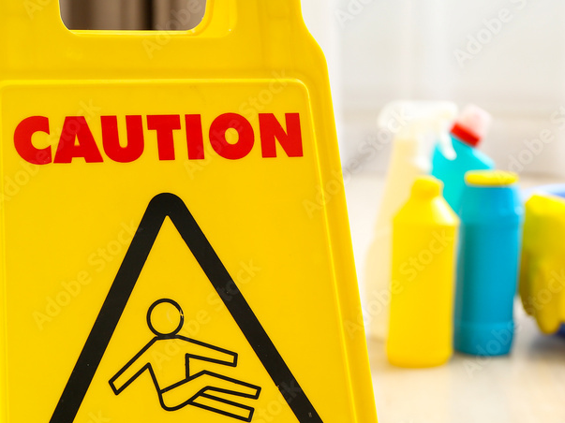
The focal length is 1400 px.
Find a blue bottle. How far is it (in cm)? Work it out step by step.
Pixel: (488, 263)
Opposite edges: (483, 355), (492, 171)
Size in pixels = sqrt((492 - 483)^2 + (355 - 171)^2) = 184 px
Actual size: about 20.5 cm
Distance = focal length * actual size / size in pixels = 1400 * 20.5 / 184 = 156.0 cm
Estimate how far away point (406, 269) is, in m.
1.525
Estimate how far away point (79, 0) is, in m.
2.110
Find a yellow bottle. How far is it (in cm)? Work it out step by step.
Pixel: (423, 279)
Opposite edges: (417, 367), (428, 176)
Size in pixels = sqrt((428 - 417)^2 + (367 - 176)^2) = 191 px
Actual size: about 20.9 cm
Distance = focal length * actual size / size in pixels = 1400 * 20.9 / 191 = 153.2 cm
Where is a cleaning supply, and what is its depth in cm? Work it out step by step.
Pixel: (395, 193)
Opposite edges: (371, 335), (422, 103)
Size in pixels = sqrt((422 - 371)^2 + (335 - 103)^2) = 238 px
Actual size: about 27.7 cm
Distance = focal length * actual size / size in pixels = 1400 * 27.7 / 238 = 162.9 cm
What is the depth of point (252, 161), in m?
1.045
